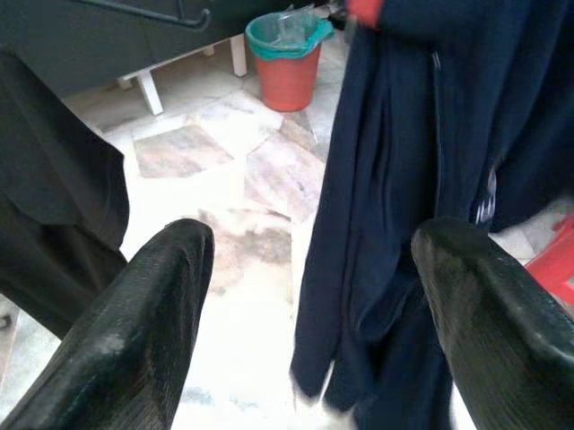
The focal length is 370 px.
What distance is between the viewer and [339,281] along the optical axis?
0.763 ft

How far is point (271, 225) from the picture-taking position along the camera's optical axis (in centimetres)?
100.5

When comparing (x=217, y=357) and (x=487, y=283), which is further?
(x=217, y=357)

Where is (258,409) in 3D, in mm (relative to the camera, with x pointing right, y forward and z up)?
(-64, 723, -394)

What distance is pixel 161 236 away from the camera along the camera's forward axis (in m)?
0.082

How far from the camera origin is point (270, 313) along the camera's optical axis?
2.768 feet

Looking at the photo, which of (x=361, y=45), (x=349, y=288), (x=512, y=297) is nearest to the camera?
(x=512, y=297)

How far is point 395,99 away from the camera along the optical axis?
161 mm

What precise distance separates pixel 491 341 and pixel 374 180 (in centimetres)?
12.8

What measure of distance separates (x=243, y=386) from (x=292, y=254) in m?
0.336

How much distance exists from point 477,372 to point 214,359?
2.598 feet

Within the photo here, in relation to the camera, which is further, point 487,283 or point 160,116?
point 160,116

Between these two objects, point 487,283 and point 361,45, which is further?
point 361,45

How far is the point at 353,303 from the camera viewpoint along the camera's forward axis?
23.4 cm

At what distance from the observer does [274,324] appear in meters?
0.829

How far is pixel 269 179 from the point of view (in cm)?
111.4

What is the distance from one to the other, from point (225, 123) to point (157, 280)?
1286mm

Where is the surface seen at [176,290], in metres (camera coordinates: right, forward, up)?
(-0.022, 0.068, -0.014)

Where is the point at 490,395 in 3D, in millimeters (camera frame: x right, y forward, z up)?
(36, 65, -33)

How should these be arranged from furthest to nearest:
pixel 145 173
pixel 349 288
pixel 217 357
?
pixel 145 173 → pixel 217 357 → pixel 349 288

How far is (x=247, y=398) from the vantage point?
0.735m

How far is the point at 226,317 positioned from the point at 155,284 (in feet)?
2.681
